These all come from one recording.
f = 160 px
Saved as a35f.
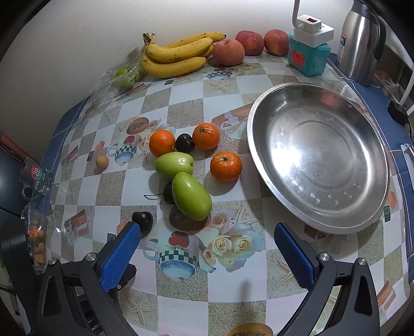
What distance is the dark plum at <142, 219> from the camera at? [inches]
The z-distance from the camera to the dark plum at <142, 219> is 7.2 in.
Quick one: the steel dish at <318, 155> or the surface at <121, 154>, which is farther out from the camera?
Between the surface at <121, 154> and the steel dish at <318, 155>, the one lying at greater depth is the surface at <121, 154>.
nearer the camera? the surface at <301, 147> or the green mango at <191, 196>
Between the surface at <301, 147> and the green mango at <191, 196>, the lens is nearest to the green mango at <191, 196>.
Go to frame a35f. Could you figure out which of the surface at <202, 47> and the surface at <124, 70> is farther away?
When the surface at <202, 47> and the surface at <124, 70> are compared by camera distance, the farther is the surface at <124, 70>.
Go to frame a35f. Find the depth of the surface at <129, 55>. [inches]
The camera is separated from the surface at <129, 55> by 14.0 in.
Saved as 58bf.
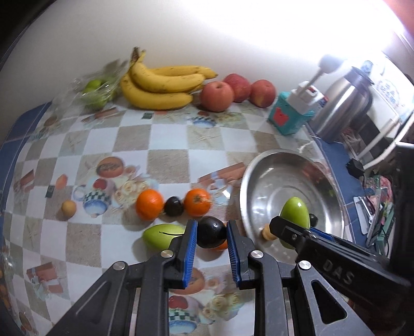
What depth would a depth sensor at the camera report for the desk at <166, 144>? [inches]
The camera is separated from the desk at <166, 144> by 10.4 in.
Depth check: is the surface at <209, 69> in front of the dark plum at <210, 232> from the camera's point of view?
Nope.
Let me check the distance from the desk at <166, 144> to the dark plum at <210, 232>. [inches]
distance from the desk at <166, 144> to the dark plum at <210, 232> is roughly 7.6 in
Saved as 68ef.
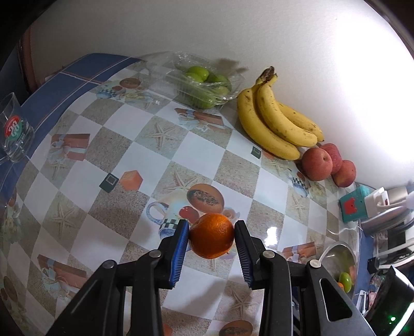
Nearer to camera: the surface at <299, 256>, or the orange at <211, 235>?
Looking at the surface at <299, 256> and the orange at <211, 235>, the camera sits closer to the orange at <211, 235>.
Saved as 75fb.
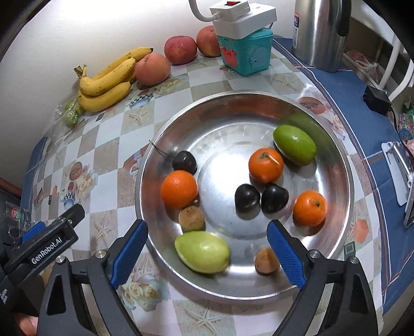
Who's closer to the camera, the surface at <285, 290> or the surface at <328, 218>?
Looking at the surface at <285, 290> and the surface at <328, 218>, the camera sits closer to the surface at <285, 290>.
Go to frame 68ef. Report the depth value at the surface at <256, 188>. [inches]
The camera depth at the surface at <256, 188> is 9.8 in.
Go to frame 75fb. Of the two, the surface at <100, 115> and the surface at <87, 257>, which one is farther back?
Comparing the surface at <87, 257> and the surface at <100, 115>, the more distant object is the surface at <100, 115>.
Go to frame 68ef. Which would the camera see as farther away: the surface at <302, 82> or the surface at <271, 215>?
Comparing how far the surface at <302, 82> and the surface at <271, 215> are from the camera, the farther is the surface at <302, 82>.
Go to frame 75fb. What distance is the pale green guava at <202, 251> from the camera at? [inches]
The estimated depth of the pale green guava at <202, 251> from the camera is 5.0 in.
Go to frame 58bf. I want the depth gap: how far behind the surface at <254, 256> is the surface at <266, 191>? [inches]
Along the optical axis, the surface at <266, 191> lies beyond the surface at <254, 256> by 7.4 in.
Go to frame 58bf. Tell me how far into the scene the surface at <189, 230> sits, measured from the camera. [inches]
The photo places the surface at <189, 230> at a depth of 4.0 in.
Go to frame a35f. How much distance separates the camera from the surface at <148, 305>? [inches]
Measured from the camera, the surface at <148, 305> is 6.0 in away.
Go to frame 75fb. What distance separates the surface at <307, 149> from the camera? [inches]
Looking through the camera, the surface at <307, 149> is about 5.5 in away.
